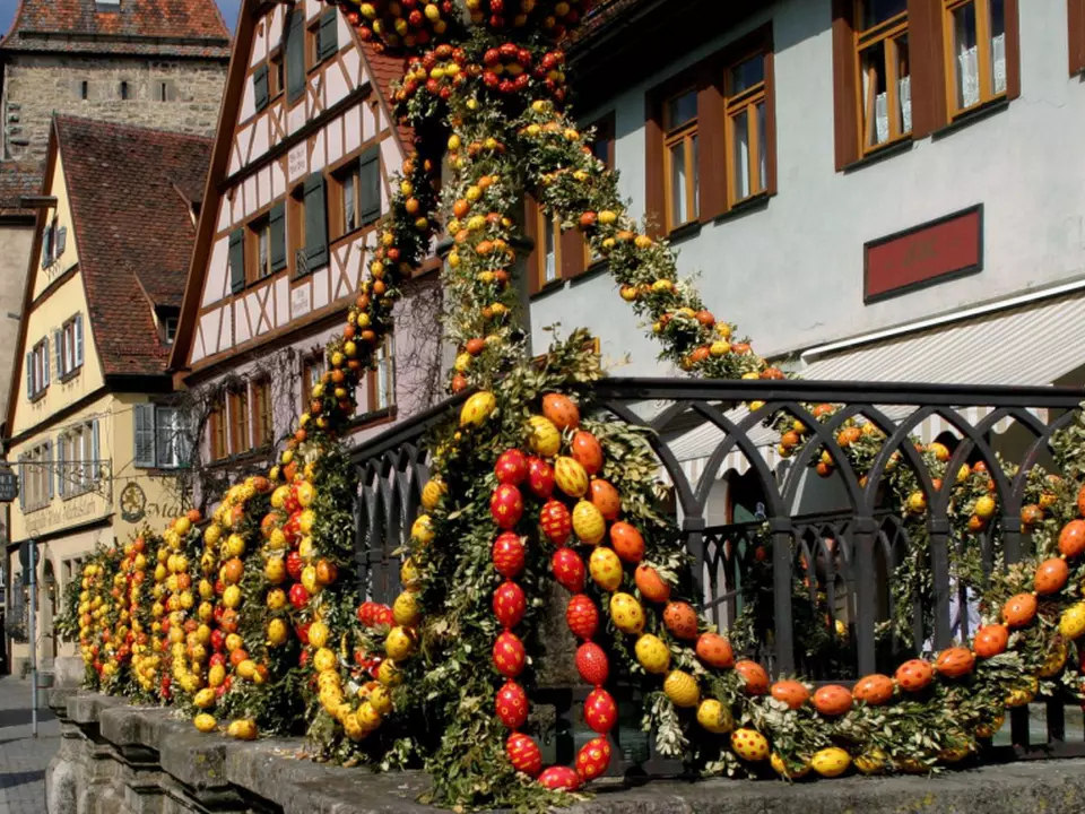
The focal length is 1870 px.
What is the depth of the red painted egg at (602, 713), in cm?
351.4
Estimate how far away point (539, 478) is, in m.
3.58
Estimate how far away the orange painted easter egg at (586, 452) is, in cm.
360.9
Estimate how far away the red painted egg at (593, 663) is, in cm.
351.8
